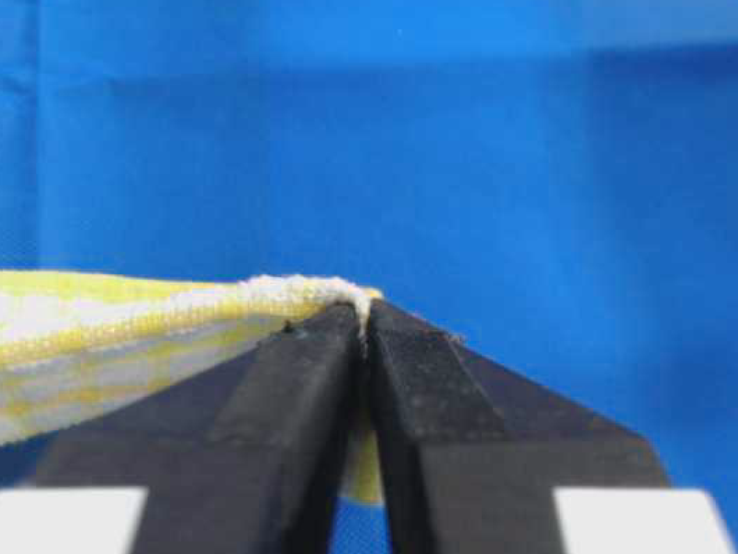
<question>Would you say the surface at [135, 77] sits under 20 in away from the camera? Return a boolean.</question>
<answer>True</answer>
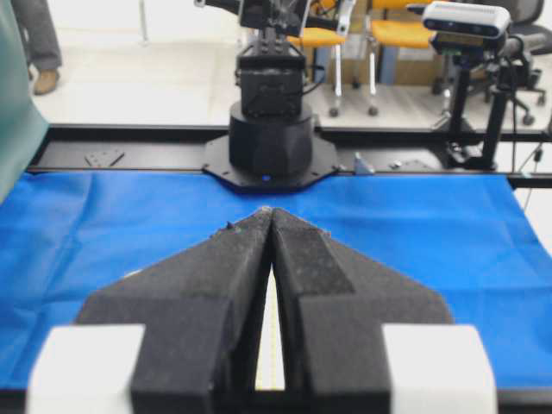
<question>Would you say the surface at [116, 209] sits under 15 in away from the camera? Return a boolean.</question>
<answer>False</answer>
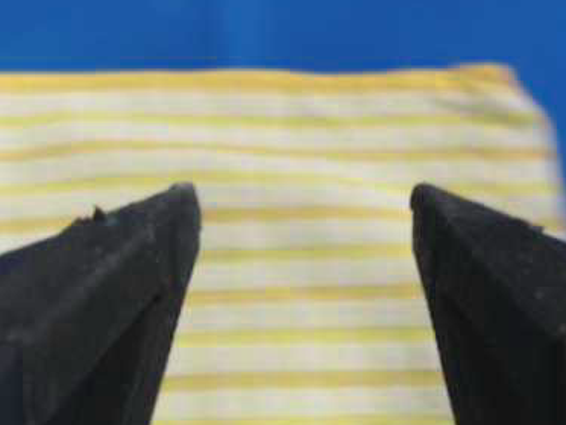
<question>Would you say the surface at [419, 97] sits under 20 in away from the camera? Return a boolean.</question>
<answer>True</answer>
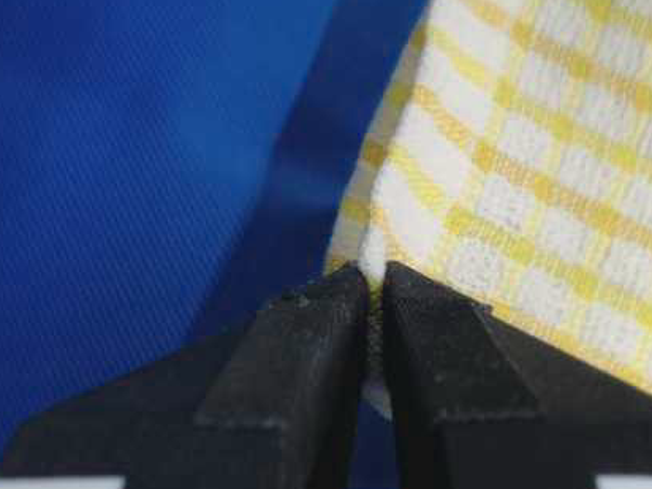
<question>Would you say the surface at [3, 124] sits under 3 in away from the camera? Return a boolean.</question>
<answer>False</answer>
